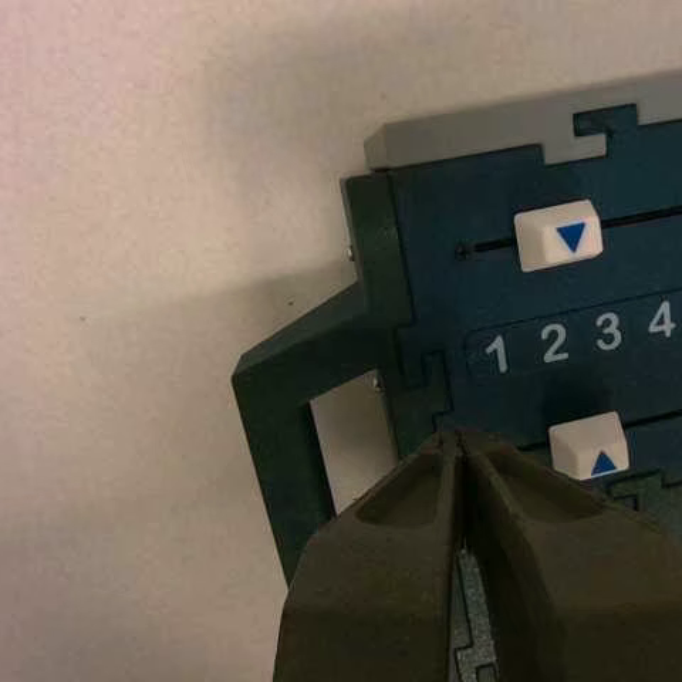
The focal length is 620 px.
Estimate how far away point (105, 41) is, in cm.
20.5
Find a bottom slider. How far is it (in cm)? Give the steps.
Position in the image: (588, 446)
Edges: (551, 456), (627, 439)
Span in the image = √((627 - 551)² + (456 - 439)²) = 78 px
Actual span ≈ 2.0 cm
Depth = focal length × actual span / span in the image = 620 × 2.0 / 78 = 15.9 cm
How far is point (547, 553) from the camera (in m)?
0.080
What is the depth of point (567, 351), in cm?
16.2
